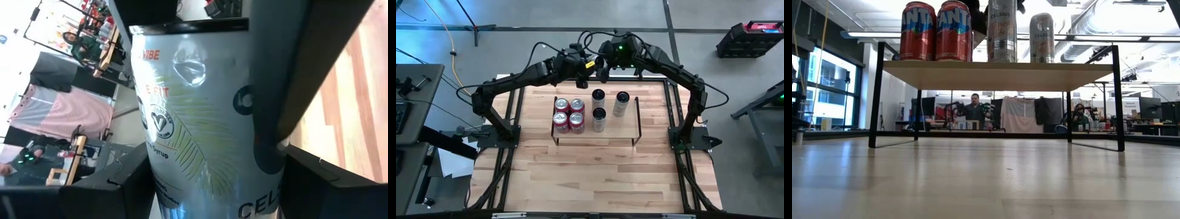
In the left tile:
In the end effector's frame, what displacement reaches the silver canned beverage located at x=200, y=121, in cm?
left by 0.8 / up by 3.1 / back by 4.0
